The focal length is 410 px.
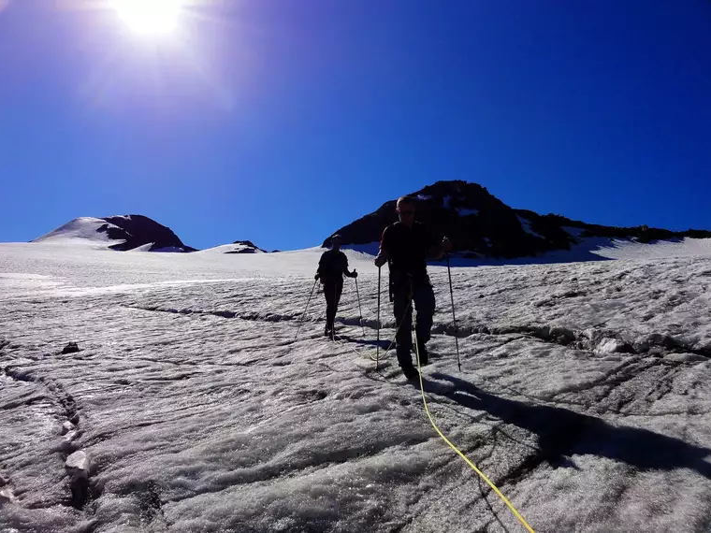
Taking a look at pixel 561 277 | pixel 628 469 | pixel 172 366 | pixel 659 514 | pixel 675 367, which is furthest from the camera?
pixel 561 277

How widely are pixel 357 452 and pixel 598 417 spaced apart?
87.6 inches

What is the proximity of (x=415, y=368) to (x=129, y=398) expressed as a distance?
11.3ft

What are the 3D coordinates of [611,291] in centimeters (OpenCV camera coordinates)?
(496, 48, 797)

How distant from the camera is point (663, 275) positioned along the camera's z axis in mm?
8234

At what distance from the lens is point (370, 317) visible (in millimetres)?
9812

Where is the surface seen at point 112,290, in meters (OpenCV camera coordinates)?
(-11.01, 1.09, 18.63)

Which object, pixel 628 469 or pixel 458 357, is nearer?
pixel 628 469

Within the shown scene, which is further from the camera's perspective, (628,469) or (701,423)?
(701,423)

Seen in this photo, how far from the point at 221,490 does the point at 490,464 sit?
1920 mm

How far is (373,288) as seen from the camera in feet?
42.9

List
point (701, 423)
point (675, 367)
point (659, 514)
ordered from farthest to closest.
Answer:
point (675, 367)
point (701, 423)
point (659, 514)

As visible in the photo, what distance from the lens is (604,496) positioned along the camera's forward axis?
2575 mm

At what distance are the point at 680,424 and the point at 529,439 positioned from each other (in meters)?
1.32

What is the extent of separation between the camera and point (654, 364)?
16.4 feet

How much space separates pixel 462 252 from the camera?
5149 cm

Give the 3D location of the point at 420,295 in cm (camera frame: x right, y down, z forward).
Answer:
(83, 37, 526)

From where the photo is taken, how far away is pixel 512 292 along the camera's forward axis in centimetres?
949

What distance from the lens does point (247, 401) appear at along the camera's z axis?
14.6 feet

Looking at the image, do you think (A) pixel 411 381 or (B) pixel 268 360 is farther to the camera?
(B) pixel 268 360

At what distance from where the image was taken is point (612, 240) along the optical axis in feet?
199

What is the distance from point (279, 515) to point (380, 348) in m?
4.68

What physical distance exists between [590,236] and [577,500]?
72218 millimetres
